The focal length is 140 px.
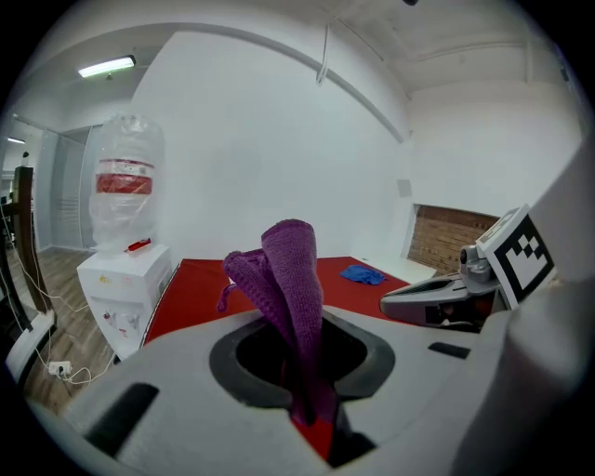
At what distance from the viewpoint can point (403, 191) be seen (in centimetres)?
139.9

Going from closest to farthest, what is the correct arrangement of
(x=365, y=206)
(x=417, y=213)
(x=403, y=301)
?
(x=403, y=301)
(x=365, y=206)
(x=417, y=213)

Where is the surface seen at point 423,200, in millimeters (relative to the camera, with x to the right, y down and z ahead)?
(1474, -433, 1310)

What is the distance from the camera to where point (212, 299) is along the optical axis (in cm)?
40.0

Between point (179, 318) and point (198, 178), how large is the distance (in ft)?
1.931

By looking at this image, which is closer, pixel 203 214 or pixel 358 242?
pixel 203 214

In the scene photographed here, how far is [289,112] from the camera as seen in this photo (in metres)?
0.669

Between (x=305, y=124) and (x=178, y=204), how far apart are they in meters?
0.839

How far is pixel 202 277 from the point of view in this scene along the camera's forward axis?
502 millimetres

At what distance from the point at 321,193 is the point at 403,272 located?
36.80 inches

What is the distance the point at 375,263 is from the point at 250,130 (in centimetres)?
131.2

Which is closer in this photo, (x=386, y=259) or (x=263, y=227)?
(x=263, y=227)

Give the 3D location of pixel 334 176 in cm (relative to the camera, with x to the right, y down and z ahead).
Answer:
(24.8, -42.6, 92.1)

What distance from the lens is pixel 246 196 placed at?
69.1 cm

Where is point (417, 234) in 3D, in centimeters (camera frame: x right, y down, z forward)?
(156.0, -2.8, 151.6)

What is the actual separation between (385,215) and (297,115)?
1239 millimetres

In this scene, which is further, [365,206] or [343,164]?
[365,206]

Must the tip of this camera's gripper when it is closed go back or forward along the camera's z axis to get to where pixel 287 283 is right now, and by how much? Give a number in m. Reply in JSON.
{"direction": "back", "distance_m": 0.038}

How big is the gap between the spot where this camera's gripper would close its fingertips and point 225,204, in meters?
0.691

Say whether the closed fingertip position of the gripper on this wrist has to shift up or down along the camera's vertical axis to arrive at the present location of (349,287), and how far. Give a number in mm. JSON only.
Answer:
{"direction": "down", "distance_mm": 201}

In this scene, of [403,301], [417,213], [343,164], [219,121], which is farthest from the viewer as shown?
[417,213]

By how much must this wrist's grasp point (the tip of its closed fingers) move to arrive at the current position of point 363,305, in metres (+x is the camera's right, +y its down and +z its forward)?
(0.264, 0.233, 0.411)

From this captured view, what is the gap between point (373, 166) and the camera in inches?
43.32

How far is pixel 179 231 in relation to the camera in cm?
56.5

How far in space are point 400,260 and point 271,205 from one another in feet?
4.850

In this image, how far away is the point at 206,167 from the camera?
0.562 metres

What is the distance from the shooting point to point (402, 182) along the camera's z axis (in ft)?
4.516
